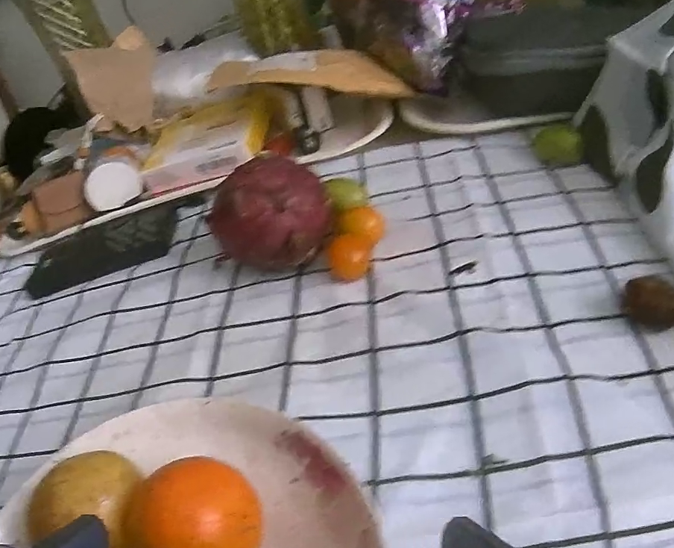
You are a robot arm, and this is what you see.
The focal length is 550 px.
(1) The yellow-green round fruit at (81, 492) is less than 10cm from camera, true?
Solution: no
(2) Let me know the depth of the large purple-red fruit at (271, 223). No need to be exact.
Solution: about 33cm
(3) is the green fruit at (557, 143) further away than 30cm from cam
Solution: yes
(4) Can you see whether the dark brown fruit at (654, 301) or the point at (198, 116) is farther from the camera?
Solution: the point at (198, 116)
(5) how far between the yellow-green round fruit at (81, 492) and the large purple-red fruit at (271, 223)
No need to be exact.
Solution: about 19cm
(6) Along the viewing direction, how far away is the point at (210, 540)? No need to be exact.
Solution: about 18cm
